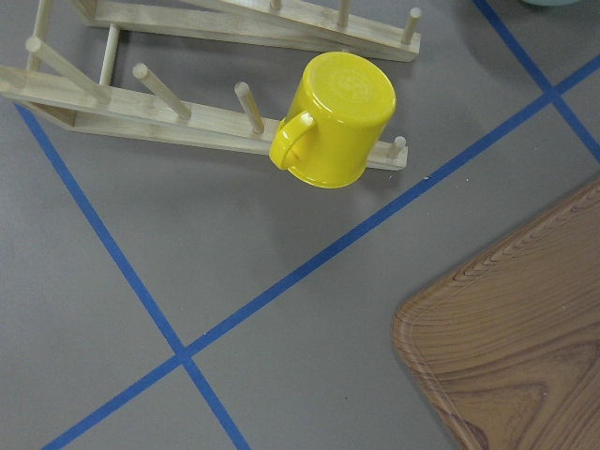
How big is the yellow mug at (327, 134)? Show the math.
True size ≈ 9.4 cm
Opposite edges: (304, 180), (365, 59)
Size in pixels = sqrt((365 - 304)^2 + (180 - 59)^2) = 136 px
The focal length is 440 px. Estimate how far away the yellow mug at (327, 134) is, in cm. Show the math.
Depth = focal length * true size / size in pixels = 440 * 9.4 / 136 = 30.4 cm
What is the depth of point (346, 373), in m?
0.374
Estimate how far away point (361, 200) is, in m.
0.386
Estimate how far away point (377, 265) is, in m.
0.381
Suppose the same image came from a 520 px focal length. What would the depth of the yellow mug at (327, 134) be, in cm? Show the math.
Depth = focal length * true size / size in pixels = 520 * 9.4 / 136 = 35.9 cm
